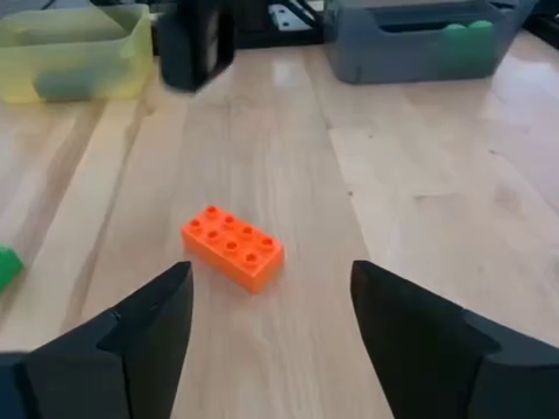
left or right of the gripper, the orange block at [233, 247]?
I'm going with left.

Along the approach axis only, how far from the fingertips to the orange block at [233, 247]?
11.6cm ahead.

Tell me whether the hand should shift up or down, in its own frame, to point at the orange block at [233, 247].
Move down.

